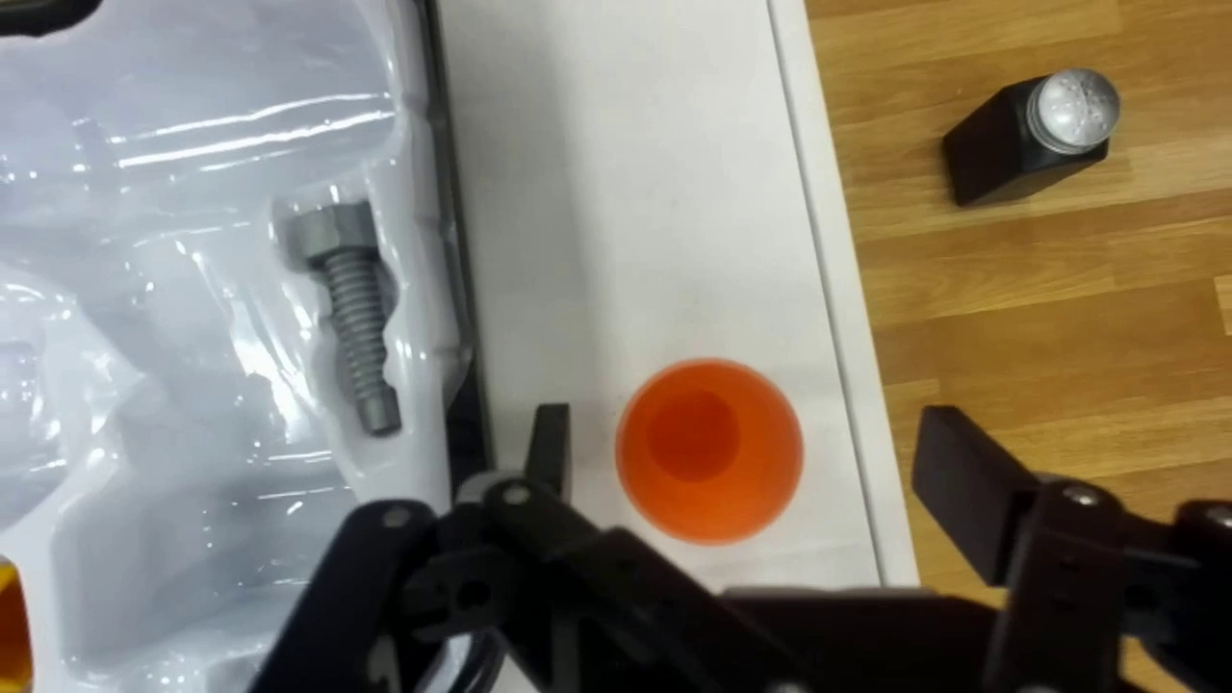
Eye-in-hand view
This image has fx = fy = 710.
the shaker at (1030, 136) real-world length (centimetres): 7
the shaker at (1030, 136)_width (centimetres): 4
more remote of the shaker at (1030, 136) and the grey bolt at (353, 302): shaker
